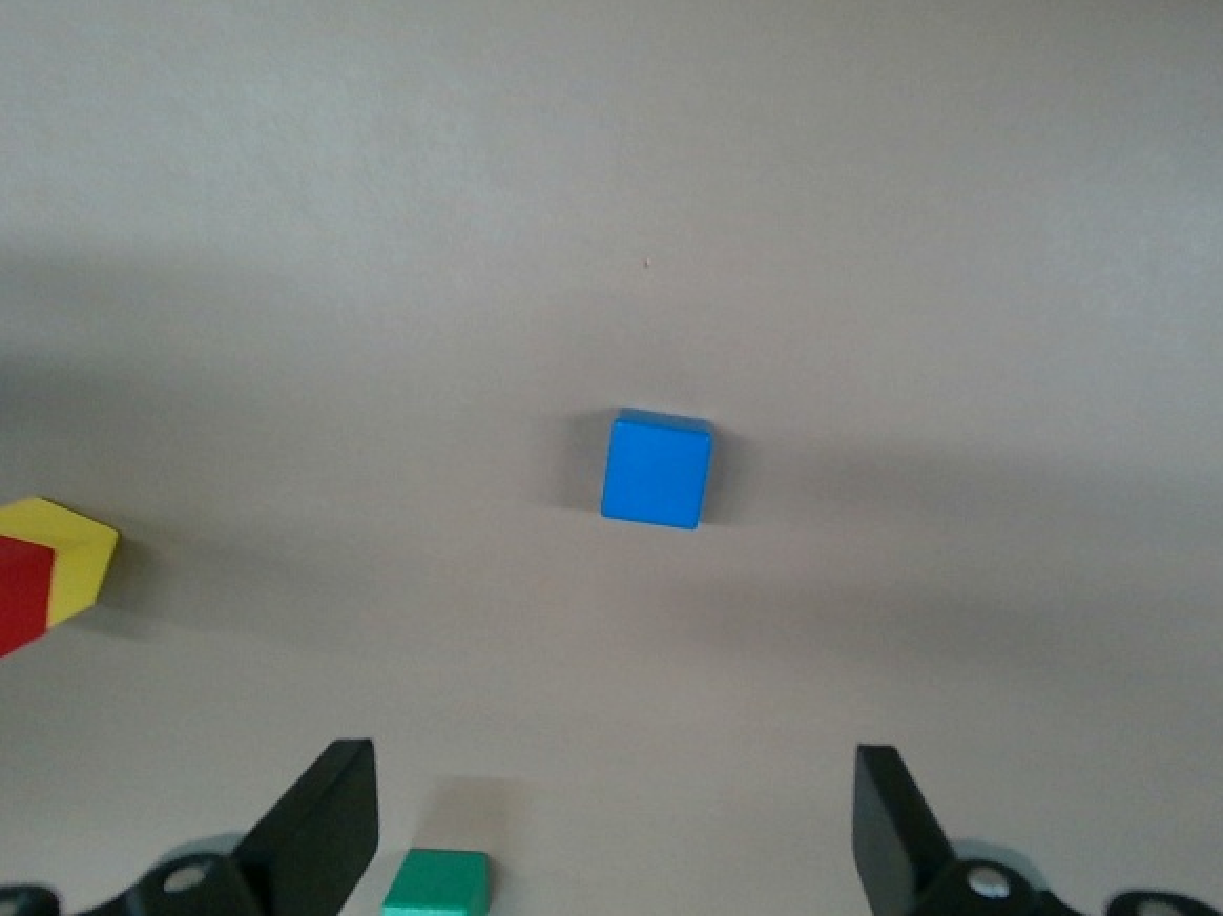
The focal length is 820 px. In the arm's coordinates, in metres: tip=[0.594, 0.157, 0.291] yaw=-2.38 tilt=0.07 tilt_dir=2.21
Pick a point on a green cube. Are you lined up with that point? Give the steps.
Green cube: pixel (436, 902)
Going straight down, the gripper lands at: (655, 500)
Offset right in the picture ≈ -0.130 m
Offset up in the picture ≈ -0.238 m
Picture right, in the arm's axes = (cos(yaw), sin(yaw)) = (cos(-2.38), sin(-2.38)) = (-0.724, -0.690)
Picture up, in the arm's axes = (-sin(yaw), cos(yaw)) = (0.690, -0.724)
Move = offset right × picture right + offset up × picture up = -0.130 × (-0.724, -0.690) + (-0.238) × (0.690, -0.724) = (-0.070, 0.262) m
Goal = tip + move = (0.594, 0.157) + (-0.070, 0.262) = (0.524, 0.419) m
Length of the move = √((-0.070)² + 0.262²) = 0.271 m
Lined up (within 0.02 m)? 0.271 ≥ 0.02, so no
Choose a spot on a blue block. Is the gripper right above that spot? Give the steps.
Blue block: pixel (660, 450)
Going straight down, the gripper lands at: (655, 500)
Offset right in the picture ≈ 0.003 m
Offset up in the picture ≈ 0.025 m
Picture right, in the arm's axes = (cos(yaw), sin(yaw)) = (cos(-2.38), sin(-2.38)) = (-0.724, -0.690)
Picture up, in the arm's axes = (-sin(yaw), cos(yaw)) = (0.690, -0.724)
Move = offset right × picture right + offset up × picture up = 0.003 × (-0.724, -0.690) + 0.025 × (0.690, -0.724) = (0.015, -0.020) m
Goal = tip + move = (0.594, 0.157) + (0.015, -0.020) = (0.609, 0.137) m
Length of the move = √(0.015² + (-0.020)²) = 0.025 m
Lined up (within 0.02 m)? 0.025 ≥ 0.02, so no
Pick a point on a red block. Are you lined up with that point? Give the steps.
Red block: pixel (26, 561)
Going straight down, the gripper lands at: (655, 500)
Offset right in the picture ≈ -0.304 m
Offset up in the picture ≈ -0.024 m
Picture right, in the arm's axes = (cos(yaw), sin(yaw)) = (cos(-2.38), sin(-2.38)) = (-0.724, -0.690)
Picture up, in the arm's axes = (-sin(yaw), cos(yaw)) = (0.690, -0.724)
Move = offset right × picture right + offset up × picture up = -0.304 × (-0.724, -0.690) + (-0.024) × (0.690, -0.724) = (0.204, 0.227) m
Goal = tip + move = (0.594, 0.157) + (0.204, 0.227) = (0.798, 0.384) m
Length of the move = √(0.204² + 0.227²) = 0.305 m
Lined up (within 0.02 m)? 0.305 ≥ 0.02, so no
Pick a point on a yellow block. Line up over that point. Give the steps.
Yellow block: pixel (80, 540)
Going straight down, the gripper lands at: (655, 500)
Offset right in the picture ≈ -0.309 m
Offset up in the picture ≈ -0.024 m
Picture right, in the arm's axes = (cos(yaw), sin(yaw)) = (cos(-2.38), sin(-2.38)) = (-0.724, -0.690)
Picture up, in the arm's axes = (-sin(yaw), cos(yaw)) = (0.690, -0.724)
Move = offset right × picture right + offset up × picture up = -0.309 × (-0.724, -0.690) + (-0.024) × (0.690, -0.724) = (0.207, 0.231) m
Goal = tip + move = (0.594, 0.157) + (0.207, 0.231) = (0.801, 0.388) m
Length of the move = √(0.207² + 0.231²) = 0.310 m
Lined up already (within 0.02 m)? 0.310 ≥ 0.02, so no
